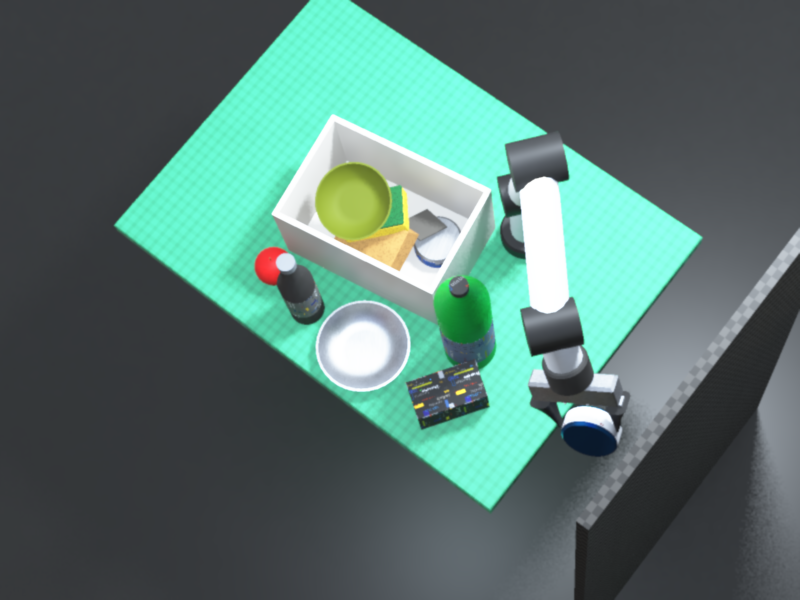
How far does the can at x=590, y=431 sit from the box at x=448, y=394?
0.35 metres.

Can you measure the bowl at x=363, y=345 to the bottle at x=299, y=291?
0.18 metres.

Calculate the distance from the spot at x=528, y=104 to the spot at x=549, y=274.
1.51 metres.

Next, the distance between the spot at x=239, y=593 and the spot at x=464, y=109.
1.14 metres.

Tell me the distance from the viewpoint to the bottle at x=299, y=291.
2.64 metres.

